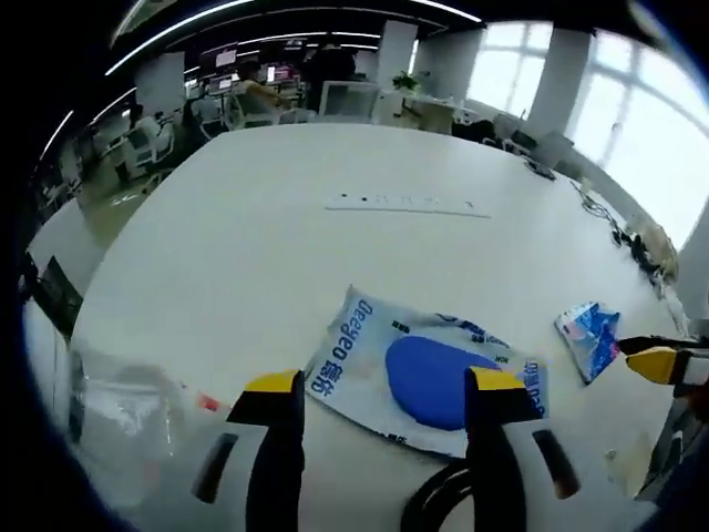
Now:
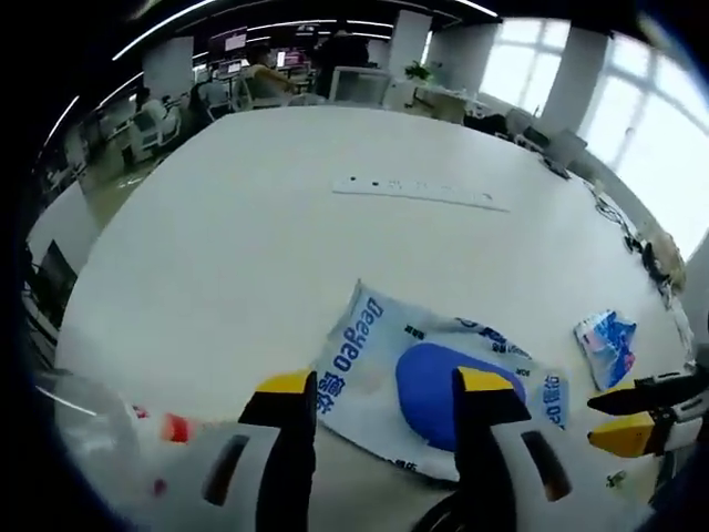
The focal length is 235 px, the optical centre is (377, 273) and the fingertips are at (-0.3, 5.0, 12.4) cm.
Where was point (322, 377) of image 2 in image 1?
[324, 365]
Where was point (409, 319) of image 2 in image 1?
[395, 316]
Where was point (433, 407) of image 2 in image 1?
[419, 389]
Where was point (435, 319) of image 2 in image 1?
[417, 315]
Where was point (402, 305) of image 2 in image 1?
[390, 305]
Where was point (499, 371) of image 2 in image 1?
[482, 360]
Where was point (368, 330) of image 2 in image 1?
[360, 326]
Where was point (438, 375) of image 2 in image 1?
[422, 362]
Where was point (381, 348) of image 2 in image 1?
[372, 340]
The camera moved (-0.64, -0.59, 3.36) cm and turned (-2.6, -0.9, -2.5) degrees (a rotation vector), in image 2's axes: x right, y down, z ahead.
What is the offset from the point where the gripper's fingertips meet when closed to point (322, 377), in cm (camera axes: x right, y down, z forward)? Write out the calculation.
In image 1: (324, 365)
Lens distortion: small
Corrected for the turn = (324, 365) rotated by (2.6, 0.9, 2.5) degrees = (325, 350)
Disparity in y = 350 - 377 = -27 px
Pixels from centre = 350 - 273 = 77 px
Depth = (focal length * move down - pixels from centre * move ahead) / disparity = (235 * (-0.59) - 77 * 3.36) / (-27) = (-138.65 - 258.72) / (-27) = -397.37 / (-27) = 14.7 cm
Right of the camera: about -3.7 cm
Down from the camera: about 7.2 cm
Offset = (right, down, depth) - fingertips = (-3.7, 7.2, 14.7) - (-0.3, 5.0, 12.4) = (-3.4, 2.2, 2.3) cm
Is that point where the fingertips would close? no
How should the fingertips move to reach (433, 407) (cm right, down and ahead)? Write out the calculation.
In image 1: (419, 389)
Lens distortion: too large to triangulate
Depth by eye: about 13.8 cm
Right of the camera: about 3.8 cm
Down from the camera: about 9.1 cm
Offset = (right, down, depth) - fingertips = (3.8, 9.1, 13.8) - (-0.3, 5.0, 12.4) = (4.1, 4.1, 1.4) cm
Is that point where the fingertips would close? no
